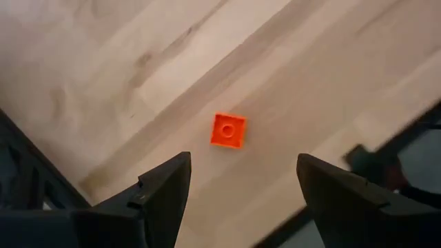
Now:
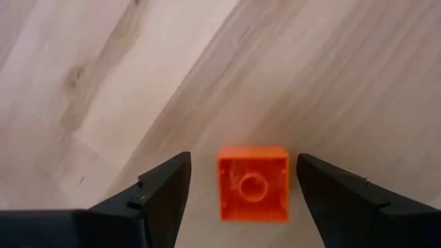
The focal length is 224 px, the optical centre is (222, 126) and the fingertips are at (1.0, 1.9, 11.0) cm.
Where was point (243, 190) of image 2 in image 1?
[223, 130]
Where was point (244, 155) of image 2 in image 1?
[227, 115]
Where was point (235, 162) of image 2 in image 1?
[222, 117]
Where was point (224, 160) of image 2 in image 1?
[217, 115]
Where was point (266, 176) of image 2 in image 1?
[235, 126]
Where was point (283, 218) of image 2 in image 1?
[237, 146]
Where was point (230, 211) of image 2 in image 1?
[215, 138]
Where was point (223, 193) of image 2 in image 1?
[214, 130]
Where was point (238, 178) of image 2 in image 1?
[222, 125]
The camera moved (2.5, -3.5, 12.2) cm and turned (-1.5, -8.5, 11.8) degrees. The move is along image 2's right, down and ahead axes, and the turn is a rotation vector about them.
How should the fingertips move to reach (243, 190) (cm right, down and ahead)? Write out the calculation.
Match in image 1: (223, 130)
Lens distortion: small
Without the rotation = (223, 130) rotated by (1.5, 8.5, -11.8) degrees = (256, 120)
Shift in y = 120 - 190 = -70 px
Pixels from centre = 120 - 126 = -6 px
Depth = (focal length * move down - pixels from centre * move ahead) / shift = (224 * (-3.5) - (-6) * 12.2) / (-70) = (-784 - (-73.2)) / (-70) = -710.8 / (-70) = 10.2 cm
Right of the camera = (x - centre x) * depth / focal length = (243 - 222) * 10.2 / 224 = 1.0 cm
Down from the camera = (y - centre y) * depth / focal length = (190 - 126) * 10.2 / 224 = 2.9 cm
Offset = (right, down, depth) - fingertips = (1.0, 2.9, 10.2) - (1.0, 1.9, 11.0) = (0.0, 1.0, -0.8) cm
Between the fingers? yes
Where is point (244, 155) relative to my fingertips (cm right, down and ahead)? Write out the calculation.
Match in image 1: (227, 115)
Lens distortion: small
Without the rotation = (227, 115) rotated by (1.5, 8.5, -11.8) degrees = (257, 105)
Shift in y = 105 - 155 = -50 px
Pixels from centre = 105 - 126 = -21 px
Depth = (focal length * move down - pixels from centre * move ahead) / shift = (224 * (-3.5) - (-21) * 12.2) / (-50) = (-784 - (-256.2)) / (-50) = -527.8 / (-50) = 10.6 cm
Right of the camera = (x - centre x) * depth / focal length = (244 - 222) * 10.6 / 224 = 1.0 cm
Down from the camera = (y - centre y) * depth / focal length = (155 - 126) * 10.6 / 224 = 1.4 cm
Offset = (right, down, depth) - fingertips = (1.0, 1.4, 10.6) - (1.0, 1.9, 11.0) = (0.0, -0.5, -0.4) cm
Between the fingers? yes
